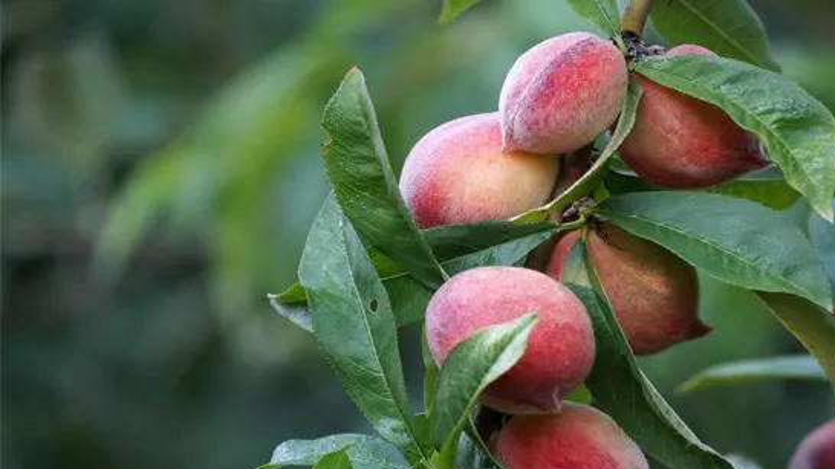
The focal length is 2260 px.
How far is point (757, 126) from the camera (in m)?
0.784
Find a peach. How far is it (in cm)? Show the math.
Location: (546, 339)
Endpoints: (442, 284), (586, 376)
Size in the image = √((586 − 442)² + (376 − 284)²) = 171 px
Physical size ≈ 5.6 cm
Distance from the camera = focal length × physical size ÷ size in the image = 2260 × 5.6 ÷ 171 = 74.0 cm
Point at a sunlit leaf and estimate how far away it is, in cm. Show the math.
Location: (357, 326)
Endpoints: (320, 213), (415, 457)
Size in the image = √((415 − 320)² + (457 − 213)²) = 262 px
Physical size ≈ 9.1 cm
Distance from the camera = focal length × physical size ÷ size in the image = 2260 × 9.1 ÷ 262 = 78.5 cm
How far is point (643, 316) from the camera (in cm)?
80.6
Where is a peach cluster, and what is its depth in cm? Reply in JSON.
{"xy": [624, 261], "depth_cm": 80.8}
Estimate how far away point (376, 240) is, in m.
0.777
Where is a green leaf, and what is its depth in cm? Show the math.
Location: (451, 258)
Endpoints: (280, 313), (555, 225)
Size in the image = √((555 − 280)² + (313 − 225)²) = 289 px
Physical size ≈ 10.1 cm
Distance from the camera = focal length × physical size ÷ size in the image = 2260 × 10.1 ÷ 289 = 79.0 cm
